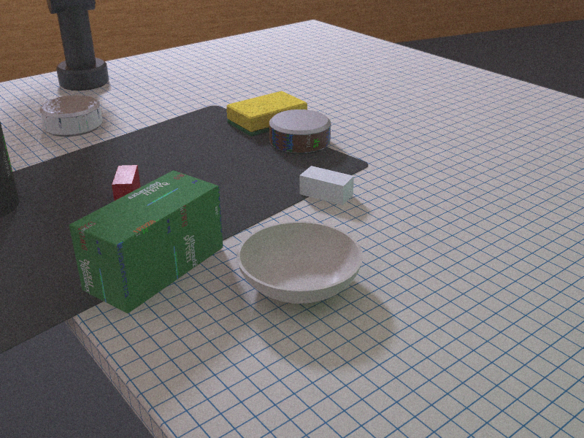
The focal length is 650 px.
Q: How far does the bowl @ (299,260) sit from the block @ (326,185), in mm?
A: The distance is about 135 millimetres.
Q: How far does the box @ (147,239) sit from the spot at pixel (372,309), in mm?
A: The distance is about 212 millimetres.
Q: How far does the sponge @ (260,112) sit from the spot at pixel (133,302), in mm?
A: The distance is about 427 millimetres.
Q: How far does the spot at pixel (82,260) sit from the spot at pixel (17,169), in mm?
A: The distance is about 317 millimetres.
Q: How far does the spot at pixel (175,258) sit from the spot at pixel (100,202), in mm?
A: The distance is about 194 millimetres.
Q: Tell me the distance from the camera to the block @ (326,185). Report lengths in mm.
A: 758 millimetres.
Q: is the sponge @ (260,112) behind the bowl @ (299,260) depth-wise
Yes or no?
A: Yes
Q: What's the depth of the box @ (147,239) in this frame, in mm?
A: 580 millimetres, roughly.
